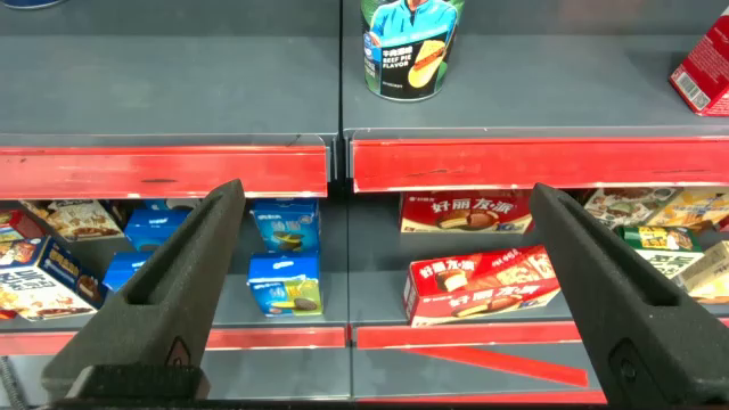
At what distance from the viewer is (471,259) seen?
0.543 metres

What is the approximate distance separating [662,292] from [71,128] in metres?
0.358

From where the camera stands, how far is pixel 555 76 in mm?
324

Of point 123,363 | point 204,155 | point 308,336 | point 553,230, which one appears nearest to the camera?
point 123,363

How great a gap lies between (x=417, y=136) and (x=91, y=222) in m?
0.617

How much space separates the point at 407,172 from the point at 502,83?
4.77 inches

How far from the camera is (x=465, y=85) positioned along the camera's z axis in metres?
0.316

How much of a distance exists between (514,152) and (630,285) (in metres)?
0.216

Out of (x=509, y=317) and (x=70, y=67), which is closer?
(x=70, y=67)

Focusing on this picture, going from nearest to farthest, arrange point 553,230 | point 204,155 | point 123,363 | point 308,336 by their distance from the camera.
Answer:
1. point 123,363
2. point 553,230
3. point 204,155
4. point 308,336

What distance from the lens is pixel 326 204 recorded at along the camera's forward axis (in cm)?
71.0

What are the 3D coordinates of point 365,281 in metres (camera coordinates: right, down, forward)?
(0.007, 0.132, 0.619)

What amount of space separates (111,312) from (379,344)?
0.575 metres

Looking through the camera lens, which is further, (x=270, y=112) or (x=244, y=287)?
(x=244, y=287)

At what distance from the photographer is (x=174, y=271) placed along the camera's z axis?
0.278ft

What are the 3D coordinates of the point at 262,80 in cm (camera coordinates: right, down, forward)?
(-8.3, -10.4, 31.8)

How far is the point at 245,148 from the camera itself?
0.900ft

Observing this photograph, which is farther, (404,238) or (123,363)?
(404,238)

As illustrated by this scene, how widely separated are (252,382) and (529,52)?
600 millimetres

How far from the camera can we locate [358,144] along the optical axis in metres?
0.279

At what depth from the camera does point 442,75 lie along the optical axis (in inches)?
11.75

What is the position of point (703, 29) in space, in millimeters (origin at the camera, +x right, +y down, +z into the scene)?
(338, -170, 367)

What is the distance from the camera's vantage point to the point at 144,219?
0.586 m
